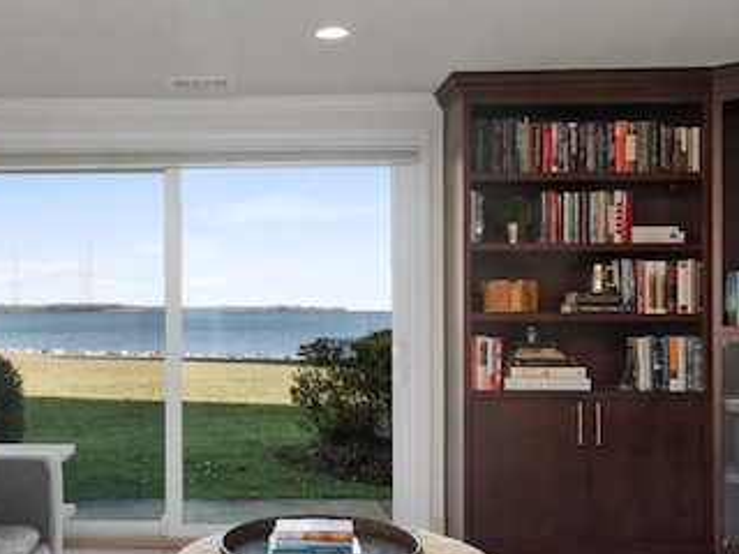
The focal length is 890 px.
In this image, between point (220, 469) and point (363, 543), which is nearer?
point (363, 543)

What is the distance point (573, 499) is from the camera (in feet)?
14.4

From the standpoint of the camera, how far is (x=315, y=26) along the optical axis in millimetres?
3557

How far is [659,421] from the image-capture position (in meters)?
4.47

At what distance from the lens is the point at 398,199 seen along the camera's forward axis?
16.0 ft

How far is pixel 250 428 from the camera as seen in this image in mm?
5063

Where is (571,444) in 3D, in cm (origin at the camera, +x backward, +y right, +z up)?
(-441, 95, -80)

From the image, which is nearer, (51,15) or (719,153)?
(51,15)

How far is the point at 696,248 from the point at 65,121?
3229mm

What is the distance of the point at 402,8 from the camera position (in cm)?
341

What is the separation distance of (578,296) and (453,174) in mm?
858

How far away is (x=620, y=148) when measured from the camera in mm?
4588

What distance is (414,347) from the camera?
4.78 metres

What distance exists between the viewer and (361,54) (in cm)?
397

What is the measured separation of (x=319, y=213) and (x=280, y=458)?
4.76ft

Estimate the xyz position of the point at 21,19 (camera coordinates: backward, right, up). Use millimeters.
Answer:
(-3313, -1333, 993)

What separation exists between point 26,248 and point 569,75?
9.73 feet

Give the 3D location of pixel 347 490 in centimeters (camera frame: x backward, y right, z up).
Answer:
(-511, -13, -123)

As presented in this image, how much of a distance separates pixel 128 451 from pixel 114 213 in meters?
1.34

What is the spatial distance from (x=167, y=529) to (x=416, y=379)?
1575 mm
